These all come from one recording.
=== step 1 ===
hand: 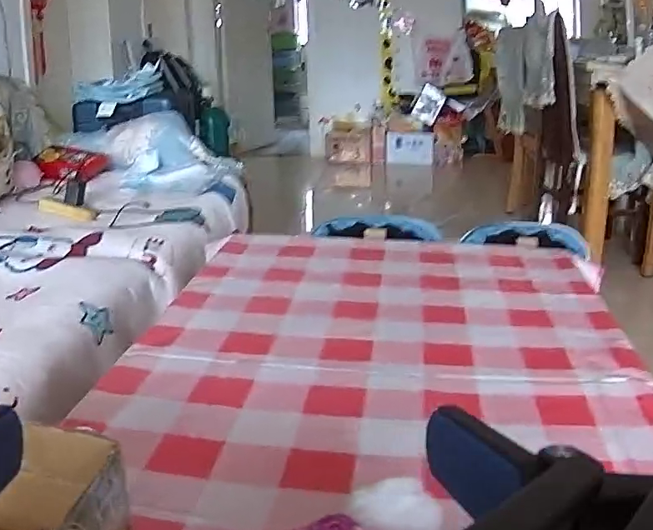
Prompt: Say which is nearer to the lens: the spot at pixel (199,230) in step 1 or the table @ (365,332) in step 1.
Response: the table @ (365,332) in step 1

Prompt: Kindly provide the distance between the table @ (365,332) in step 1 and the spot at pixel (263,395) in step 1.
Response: roughly 162 mm

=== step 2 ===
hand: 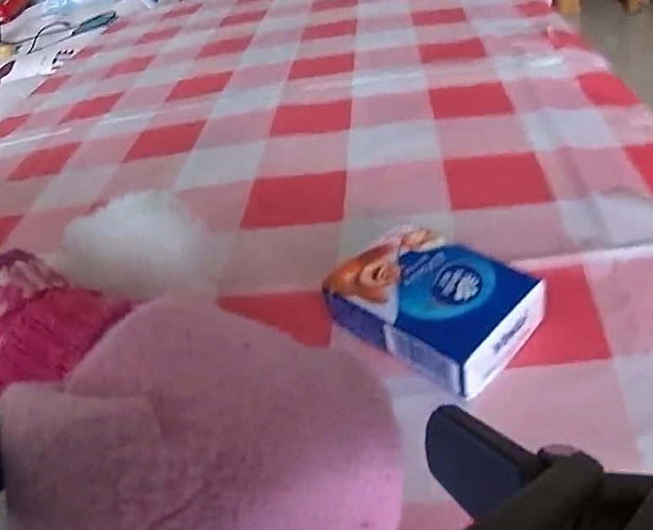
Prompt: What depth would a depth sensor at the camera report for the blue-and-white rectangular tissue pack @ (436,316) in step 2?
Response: roughly 199 mm

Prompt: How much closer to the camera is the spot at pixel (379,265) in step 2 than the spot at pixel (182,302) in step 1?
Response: 509 mm

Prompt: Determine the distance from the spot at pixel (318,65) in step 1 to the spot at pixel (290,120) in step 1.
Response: roughly 710 mm

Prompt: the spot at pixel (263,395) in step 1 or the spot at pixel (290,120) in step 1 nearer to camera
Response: the spot at pixel (263,395) in step 1

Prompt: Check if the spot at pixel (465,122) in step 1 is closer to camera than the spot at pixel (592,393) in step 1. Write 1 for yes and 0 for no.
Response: 0

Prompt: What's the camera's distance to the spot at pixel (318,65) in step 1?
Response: roughly 3759 mm

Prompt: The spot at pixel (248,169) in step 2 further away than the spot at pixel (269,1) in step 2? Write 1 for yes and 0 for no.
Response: 0

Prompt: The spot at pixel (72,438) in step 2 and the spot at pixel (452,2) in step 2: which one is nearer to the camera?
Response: the spot at pixel (72,438) in step 2

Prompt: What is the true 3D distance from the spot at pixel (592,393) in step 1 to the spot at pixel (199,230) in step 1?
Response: roughly 997 mm

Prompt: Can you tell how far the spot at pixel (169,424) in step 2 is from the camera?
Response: roughly 112 mm

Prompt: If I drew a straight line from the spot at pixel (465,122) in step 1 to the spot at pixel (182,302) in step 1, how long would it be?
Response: roughly 3266 mm

